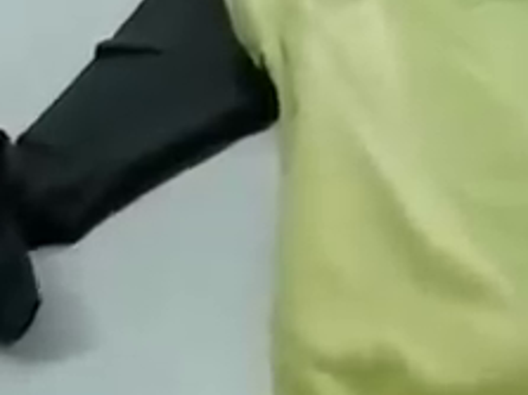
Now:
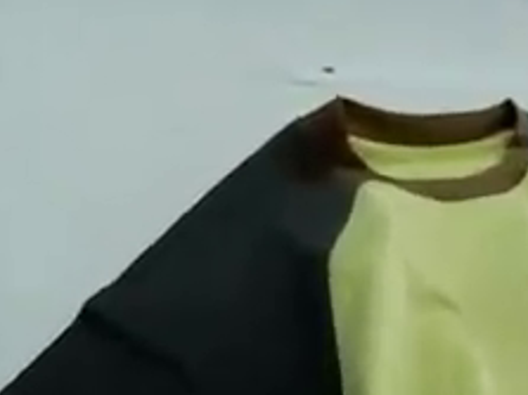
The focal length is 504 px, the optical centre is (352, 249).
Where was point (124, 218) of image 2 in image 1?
[113, 20]
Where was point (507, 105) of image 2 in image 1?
out of view
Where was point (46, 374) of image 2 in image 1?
[85, 81]
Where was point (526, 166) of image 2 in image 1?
out of view
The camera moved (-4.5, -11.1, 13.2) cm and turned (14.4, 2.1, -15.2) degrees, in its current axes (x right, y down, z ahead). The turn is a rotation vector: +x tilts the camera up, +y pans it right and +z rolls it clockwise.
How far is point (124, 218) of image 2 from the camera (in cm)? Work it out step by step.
Same point in image 1: (113, 20)
Lens distortion: too large to triangulate
Depth by eye ~ 20.0 cm
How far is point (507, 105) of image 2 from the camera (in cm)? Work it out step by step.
Same point in image 1: out of view, so can't triangulate
Depth by eye ~ 29.0 cm
